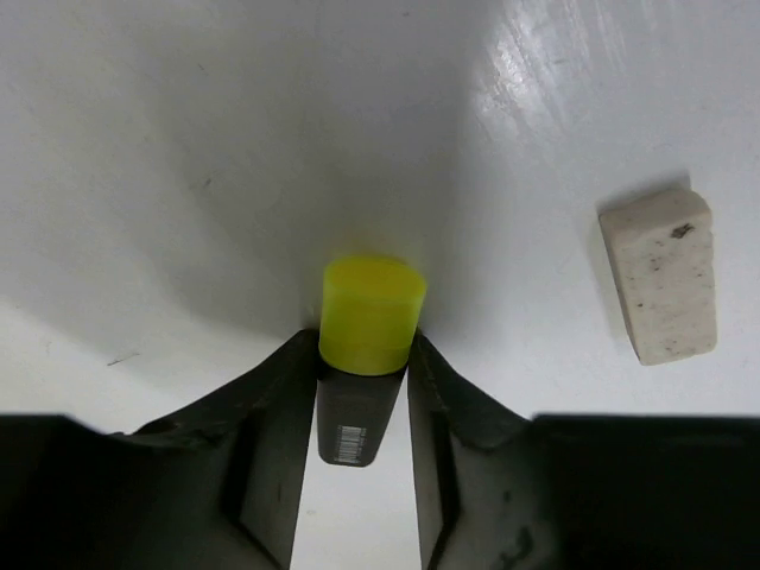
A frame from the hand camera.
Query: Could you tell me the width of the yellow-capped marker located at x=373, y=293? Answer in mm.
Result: 26 millimetres wide.
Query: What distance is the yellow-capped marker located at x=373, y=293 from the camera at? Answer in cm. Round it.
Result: Maybe 11 centimetres.
